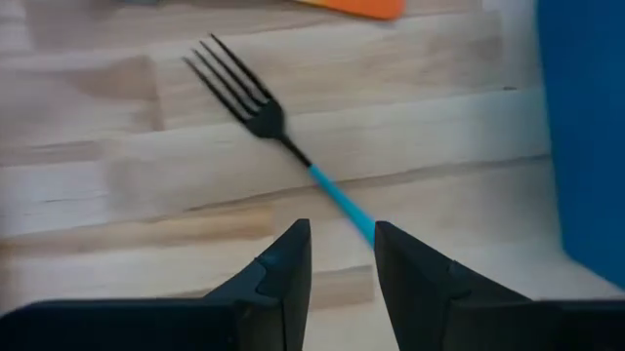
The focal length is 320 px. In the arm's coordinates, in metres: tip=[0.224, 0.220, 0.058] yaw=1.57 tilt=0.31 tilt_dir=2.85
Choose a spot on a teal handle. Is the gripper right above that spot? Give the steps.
Teal handle: at (363, 220)
Spot straight below the gripper: (323, 207)
Gap right in the image ~ 0.022 m
Gap up in the image ~ -0.008 m
Image right, in the arm's axes = (cos(yaw), sin(yaw)) = (cos(1.57), sin(1.57)) = (0.001, 1.000)
Image up, in the arm's axes = (-sin(yaw), cos(yaw)) = (-1.000, 0.001)
Move = gap right * image right + gap up * image up = 0.022 * (0.001, 1.000) + (-0.008) * (-1.000, 0.001) = (0.008, 0.022) m
Goal = tip + move = (0.224, 0.220) + (0.008, 0.022) = (0.232, 0.242) m
Distance to move = sqrt(0.008**2 + 0.022**2) = 0.023 m
Lined up (within 0.02 m)? 0.023 >= 0.02, so no
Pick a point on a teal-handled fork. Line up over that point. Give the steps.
Teal-handled fork: at (241, 93)
Spot straight below the gripper: (323, 207)
Gap right in the image ~ -0.043 m
Gap up in the image ~ 0.061 m
Image right, in the arm's axes = (cos(yaw), sin(yaw)) = (cos(1.57), sin(1.57)) = (0.001, 1.000)
Image up, in the arm's axes = (-sin(yaw), cos(yaw)) = (-1.000, 0.001)
Move = gap right * image right + gap up * image up = -0.043 * (0.001, 1.000) + 0.061 * (-1.000, 0.001) = (-0.061, -0.043) m
Goal = tip + move = (0.224, 0.220) + (-0.061, -0.043) = (0.163, 0.177) m
Distance to move = sqrt((-0.061)**2 + (-0.043)**2) = 0.075 m
Lined up before the move (within 0.02 m)? 0.075 >= 0.02, so no
